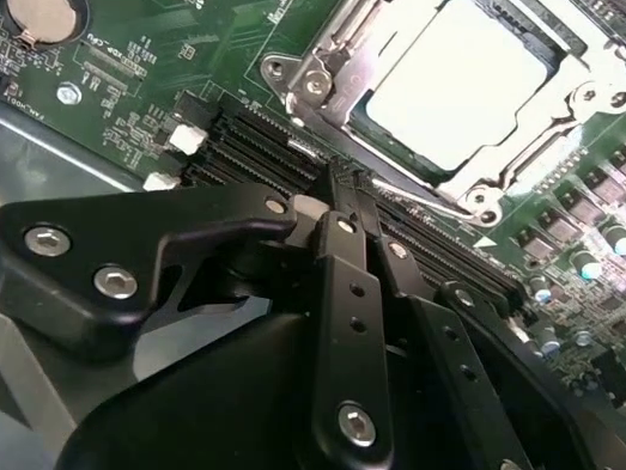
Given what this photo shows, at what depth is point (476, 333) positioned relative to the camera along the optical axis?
0.11 meters

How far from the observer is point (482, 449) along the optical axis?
6.8cm

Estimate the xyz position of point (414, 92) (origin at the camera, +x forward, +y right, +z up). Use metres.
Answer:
(0.142, 0.031, 0.043)

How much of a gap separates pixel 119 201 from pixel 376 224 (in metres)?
0.07

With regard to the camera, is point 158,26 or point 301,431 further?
point 158,26

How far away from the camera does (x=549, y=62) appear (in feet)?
0.46

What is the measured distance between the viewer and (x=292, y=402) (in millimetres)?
70

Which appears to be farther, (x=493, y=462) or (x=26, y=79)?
(x=26, y=79)

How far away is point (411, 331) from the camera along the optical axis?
9.7 cm

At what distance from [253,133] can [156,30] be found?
4.3cm

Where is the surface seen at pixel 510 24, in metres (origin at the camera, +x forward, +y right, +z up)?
(0.135, 0.057, 0.061)

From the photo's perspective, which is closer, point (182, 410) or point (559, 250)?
point (182, 410)

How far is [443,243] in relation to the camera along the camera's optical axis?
0.18 metres

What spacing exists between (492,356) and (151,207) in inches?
3.08

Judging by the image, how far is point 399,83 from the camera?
0.462 feet

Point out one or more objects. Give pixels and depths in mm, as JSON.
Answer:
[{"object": "coin battery", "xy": [43, 2], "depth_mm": 132}, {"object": "pale cpu", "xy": [462, 84], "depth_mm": 140}, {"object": "silver cpu cover", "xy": [336, 61], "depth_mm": 140}]

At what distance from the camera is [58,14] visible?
0.13m

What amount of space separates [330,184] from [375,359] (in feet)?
0.25
